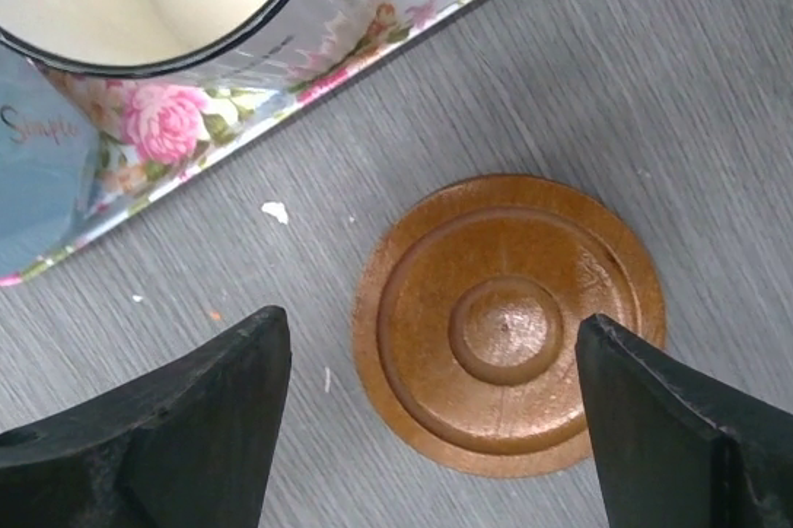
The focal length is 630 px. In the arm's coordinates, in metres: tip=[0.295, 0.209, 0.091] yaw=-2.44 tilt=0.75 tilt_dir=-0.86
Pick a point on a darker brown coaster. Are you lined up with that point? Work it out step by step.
Darker brown coaster: at (509, 257)
Where the gripper would land if it went straight down: (436, 276)
Gap right in the image: about 0.025 m
Gap up in the image: about 0.006 m
Image right, in the arm's axes = (cos(yaw), sin(yaw)) = (cos(-2.44), sin(-2.44)) = (-0.764, -0.645)
Image up, in the arm's axes = (-sin(yaw), cos(yaw)) = (0.645, -0.764)
Move = gap right * image right + gap up * image up = 0.025 * (-0.764, -0.645) + 0.006 * (0.645, -0.764) = (-0.015, -0.021) m
Goal = tip + move = (0.295, 0.209) + (-0.015, -0.021) = (0.280, 0.188) m
Distance to move = sqrt((-0.015)^2 + (-0.021)^2) = 0.026 m
Lined up (within 0.02 m)? 0.026 >= 0.02, so no
